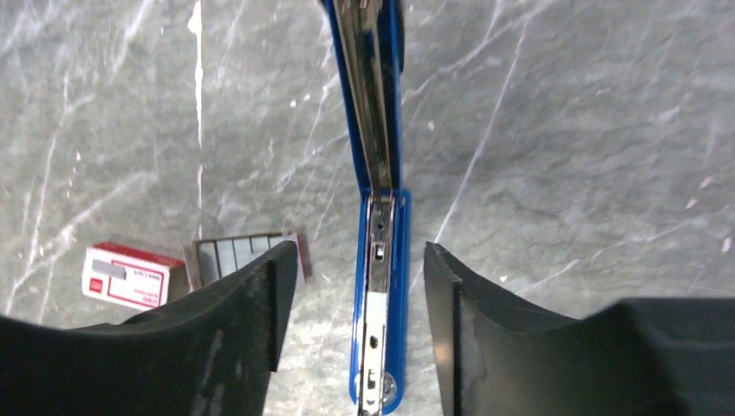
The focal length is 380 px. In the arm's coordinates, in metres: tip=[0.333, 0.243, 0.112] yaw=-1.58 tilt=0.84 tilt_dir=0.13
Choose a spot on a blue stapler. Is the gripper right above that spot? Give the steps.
Blue stapler: at (366, 21)
Going straight down, the gripper lands at: (385, 233)
Gap right in the image ≈ 0.006 m, after correcting for the viewing angle (in raw pixels, the point is left of the landing spot)
Gap up in the image ≈ 0.081 m
Image right, in the arm's axes = (cos(yaw), sin(yaw)) = (cos(-1.58), sin(-1.58)) = (-0.009, -1.000)
Image up, in the arm's axes = (-sin(yaw), cos(yaw)) = (1.000, -0.009)
Move = gap right × image right + gap up × image up = 0.006 × (-0.009, -1.000) + 0.081 × (1.000, -0.009) = (0.081, -0.007) m
New position = tip + move = (0.333, 0.243) + (0.081, -0.007) = (0.414, 0.236) m
Distance to move = √(0.081² + (-0.007)²) = 0.081 m
Lined up (within 0.02 m)? 0.081 ≥ 0.02, so no
